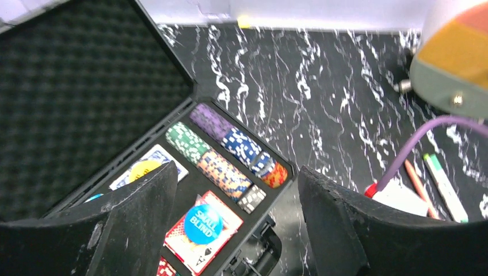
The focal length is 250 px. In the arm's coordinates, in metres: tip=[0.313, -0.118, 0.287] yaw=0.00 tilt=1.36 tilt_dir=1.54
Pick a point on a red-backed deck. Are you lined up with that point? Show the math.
Red-backed deck: at (226, 214)
Spot straight below the gripper: (221, 223)
Error right in the image ≈ 0.007 m
Error up in the image ≈ 0.013 m
Image right, in the arm's axes = (cos(yaw), sin(yaw)) = (cos(0.00), sin(0.00)) = (1.000, 0.000)
Image up, in the arm's axes = (-sin(yaw), cos(yaw)) = (0.000, 1.000)
Move = error right × image right + error up × image up = 0.007 × (1.000, 0.000) + 0.013 × (0.000, 1.000) = (0.007, 0.013) m
New position = tip + move = (0.313, -0.118) + (0.007, 0.013) = (0.320, -0.105) m
Distance to move = √(0.007² + 0.013²) = 0.015 m
Lined up (within 0.02 m)? 0.015 < 0.02, so yes
